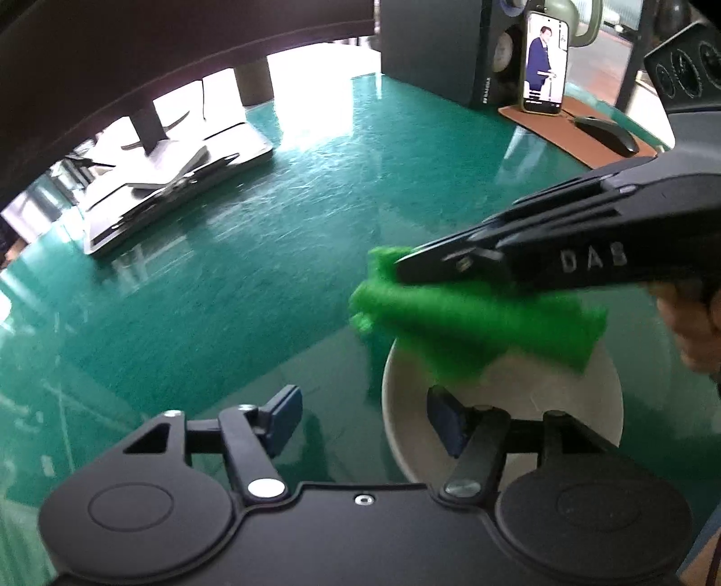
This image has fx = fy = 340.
In this picture, how far from the camera is the surface at 136,202 (centimeters)? Number only.
26.6
What's the camera depth reading for the surface at 562,442 (centimeters)? Number only.
7.6
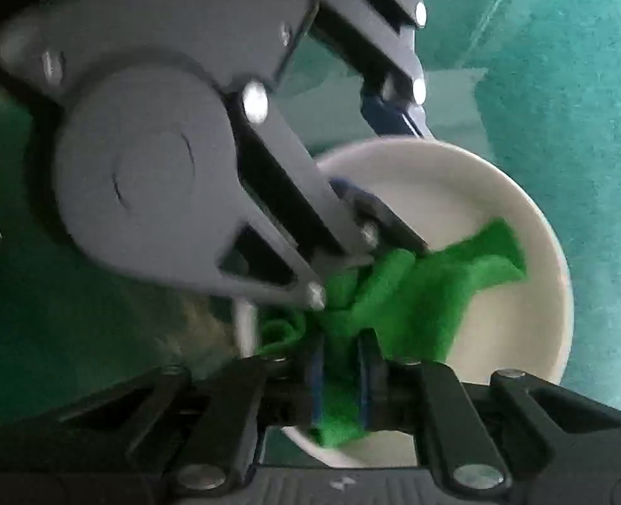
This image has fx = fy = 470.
In this picture, how far from the camera is the surface at 319,58 (centimeters)? Number only.
23.9
What's the camera depth reading for the surface at 603,349 (centimeters)? Number only.
23.2
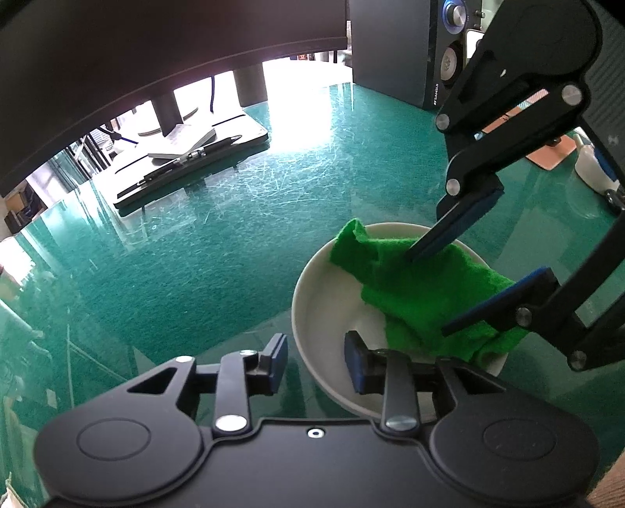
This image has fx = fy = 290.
In this picture, how far from the camera is the surface at 163,84 (centimeters)? Number only.
23.6
What's the camera depth reading for the surface at 250,179 (centimeters)? Number only.
29.1
